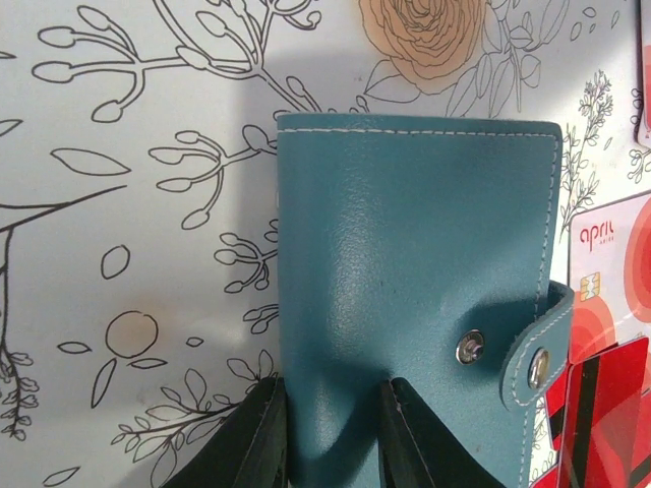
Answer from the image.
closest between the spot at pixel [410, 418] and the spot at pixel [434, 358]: the spot at pixel [410, 418]
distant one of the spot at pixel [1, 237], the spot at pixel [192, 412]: the spot at pixel [192, 412]
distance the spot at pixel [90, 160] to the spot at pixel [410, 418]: 2.7 inches
